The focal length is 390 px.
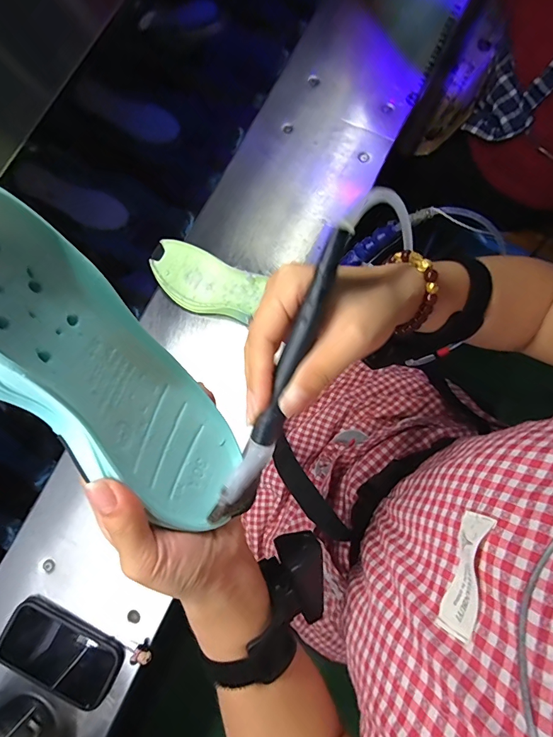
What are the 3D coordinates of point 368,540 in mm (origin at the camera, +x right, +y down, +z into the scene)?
(82, 153, 347)

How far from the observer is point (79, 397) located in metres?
0.180

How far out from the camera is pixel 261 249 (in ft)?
2.085

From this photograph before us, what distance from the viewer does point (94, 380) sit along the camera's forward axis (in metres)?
0.191

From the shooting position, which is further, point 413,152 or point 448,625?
point 413,152

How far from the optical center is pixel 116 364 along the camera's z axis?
0.206 metres

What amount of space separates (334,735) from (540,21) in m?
0.887

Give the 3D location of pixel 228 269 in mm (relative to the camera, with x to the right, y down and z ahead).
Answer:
(-72, -151, 591)

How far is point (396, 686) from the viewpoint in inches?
8.71

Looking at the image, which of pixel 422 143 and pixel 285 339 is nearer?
pixel 285 339

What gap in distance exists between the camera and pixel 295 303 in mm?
201

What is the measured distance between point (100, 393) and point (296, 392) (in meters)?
0.098

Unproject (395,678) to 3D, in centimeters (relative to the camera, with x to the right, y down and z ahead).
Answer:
(6.9, 17.9, 22.5)

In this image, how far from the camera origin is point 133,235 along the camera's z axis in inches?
27.80

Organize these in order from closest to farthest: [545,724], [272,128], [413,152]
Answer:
[545,724] < [272,128] < [413,152]

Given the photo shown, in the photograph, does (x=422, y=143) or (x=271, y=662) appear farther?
(x=422, y=143)

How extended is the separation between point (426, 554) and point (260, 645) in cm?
12.3

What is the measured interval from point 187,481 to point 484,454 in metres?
0.197

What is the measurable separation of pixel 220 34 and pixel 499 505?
87.2 centimetres

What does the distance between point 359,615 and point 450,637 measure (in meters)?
0.096

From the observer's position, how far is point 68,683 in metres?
0.512

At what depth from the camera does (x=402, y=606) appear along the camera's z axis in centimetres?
24.8

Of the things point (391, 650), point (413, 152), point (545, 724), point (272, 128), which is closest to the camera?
point (545, 724)
